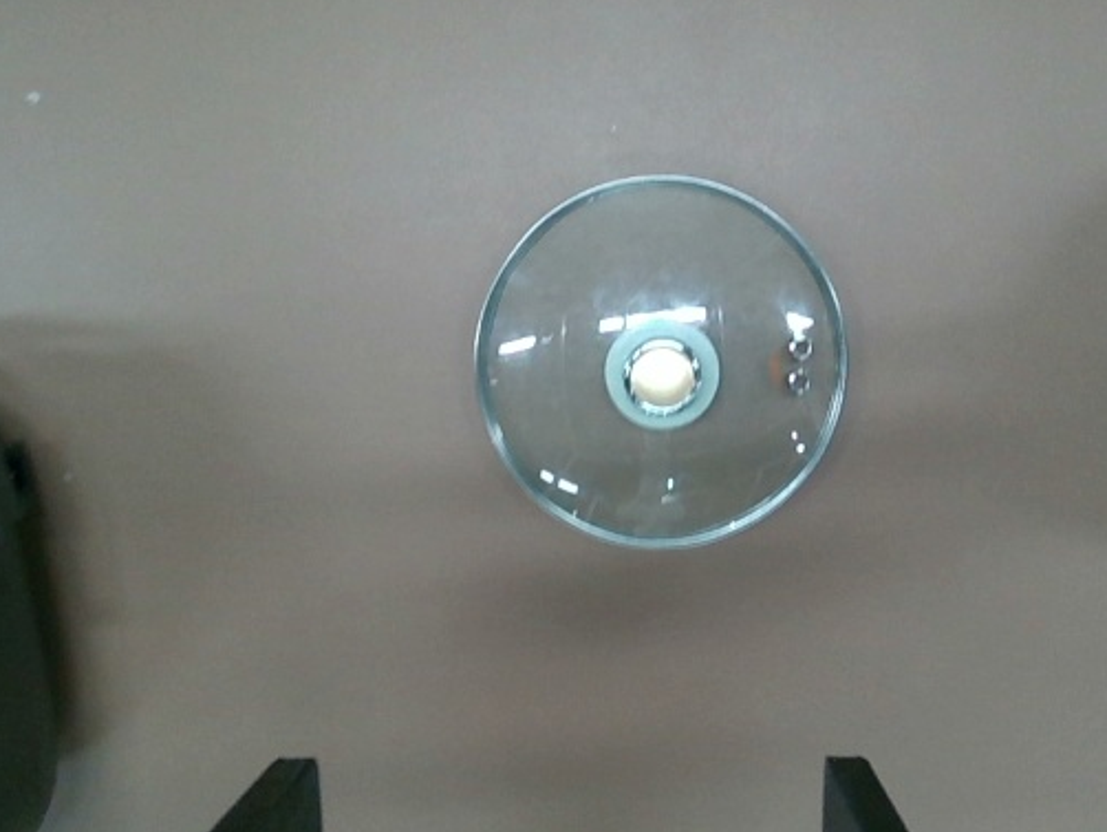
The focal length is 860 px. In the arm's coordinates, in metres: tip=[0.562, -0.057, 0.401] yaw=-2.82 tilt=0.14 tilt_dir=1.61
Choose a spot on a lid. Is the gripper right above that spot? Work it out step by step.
Lid: pixel (662, 345)
Going straight down, the gripper lands at: (635, 414)
Gap right in the picture ≈ 0.018 m
Gap up in the picture ≈ 0.045 m
Picture right, in the arm's axes = (cos(yaw), sin(yaw)) = (cos(-2.82), sin(-2.82)) = (-0.949, -0.316)
Picture up, in the arm's axes = (-sin(yaw), cos(yaw)) = (0.316, -0.949)
Move = gap right × picture right + gap up × picture up = 0.018 × (-0.949, -0.316) + 0.045 × (0.316, -0.949) = (-0.003, -0.048) m
Target = tip + move = (0.562, -0.057) + (-0.003, -0.048) = (0.559, -0.105) m
Length of the move = √((-0.003)² + (-0.048)²) = 0.048 m
Lined up (within 0.02 m)? 0.048 ≥ 0.02, so no
